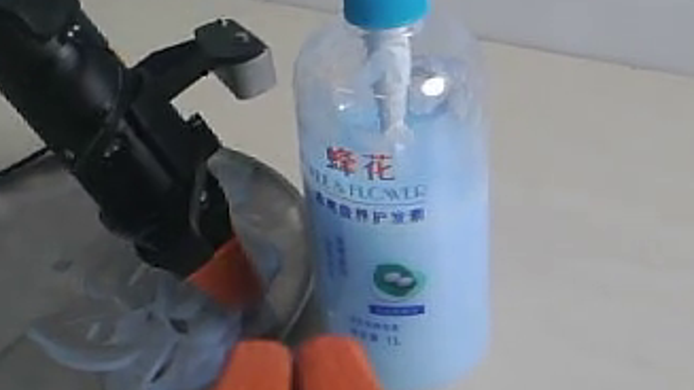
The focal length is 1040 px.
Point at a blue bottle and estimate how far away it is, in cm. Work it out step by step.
Location: (389, 77)
Opposite edges: (300, 130), (479, 112)
Size in pixels = sqrt((479 - 300)^2 + (130 - 112)^2) = 180 px
Physical size: about 7.9 cm
Depth = focal length * physical size / size in pixels = 1040 * 7.9 / 180 = 45.6 cm
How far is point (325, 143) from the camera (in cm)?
45.5
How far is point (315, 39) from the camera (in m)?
0.473
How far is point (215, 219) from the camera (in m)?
0.534
